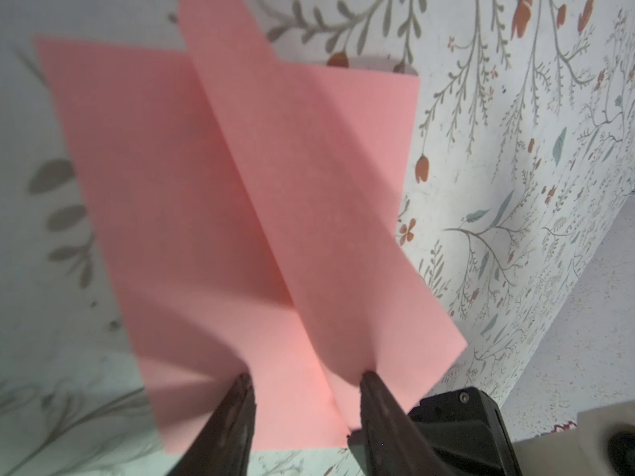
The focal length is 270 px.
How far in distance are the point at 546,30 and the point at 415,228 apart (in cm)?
11.0

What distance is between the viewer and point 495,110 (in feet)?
0.425

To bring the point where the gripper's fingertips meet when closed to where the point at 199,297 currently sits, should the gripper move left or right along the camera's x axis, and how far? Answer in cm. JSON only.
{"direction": "left", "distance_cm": 2.9}

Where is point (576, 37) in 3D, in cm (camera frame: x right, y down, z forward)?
(14.5, -10.5, 15.2)

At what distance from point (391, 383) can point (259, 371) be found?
0.175 feet

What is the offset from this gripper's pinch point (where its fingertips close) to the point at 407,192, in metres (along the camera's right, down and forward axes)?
(0.041, -0.068, 0.017)

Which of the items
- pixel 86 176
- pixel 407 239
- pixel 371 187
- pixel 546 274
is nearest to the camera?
pixel 86 176

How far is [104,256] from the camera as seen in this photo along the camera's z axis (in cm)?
5.6

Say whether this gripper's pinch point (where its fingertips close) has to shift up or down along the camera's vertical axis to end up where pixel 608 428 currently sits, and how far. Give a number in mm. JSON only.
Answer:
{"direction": "down", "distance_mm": 26}

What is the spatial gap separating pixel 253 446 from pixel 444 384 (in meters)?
0.212

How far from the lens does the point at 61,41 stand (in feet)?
0.136

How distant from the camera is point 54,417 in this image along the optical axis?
2.41 inches

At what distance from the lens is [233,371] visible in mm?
89

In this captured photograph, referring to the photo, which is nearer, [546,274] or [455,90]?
[455,90]

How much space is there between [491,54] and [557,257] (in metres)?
0.353

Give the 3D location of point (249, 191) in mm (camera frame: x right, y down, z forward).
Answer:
(-18, -11, 69)

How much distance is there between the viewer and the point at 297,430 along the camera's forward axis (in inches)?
4.89

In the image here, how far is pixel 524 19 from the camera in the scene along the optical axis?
0.382 feet

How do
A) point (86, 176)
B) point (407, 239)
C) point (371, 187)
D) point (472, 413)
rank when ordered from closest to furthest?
point (86, 176) → point (371, 187) → point (407, 239) → point (472, 413)

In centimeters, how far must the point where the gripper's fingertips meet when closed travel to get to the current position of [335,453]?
10.1

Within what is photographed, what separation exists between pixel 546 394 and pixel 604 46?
0.682 metres

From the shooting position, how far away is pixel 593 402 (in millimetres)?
555

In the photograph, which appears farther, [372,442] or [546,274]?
[546,274]

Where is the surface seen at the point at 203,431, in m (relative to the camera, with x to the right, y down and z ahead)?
(-0.029, 0.046, 0.067)

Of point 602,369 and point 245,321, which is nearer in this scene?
point 245,321

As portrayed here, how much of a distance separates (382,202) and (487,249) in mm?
131

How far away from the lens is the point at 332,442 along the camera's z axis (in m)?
0.148
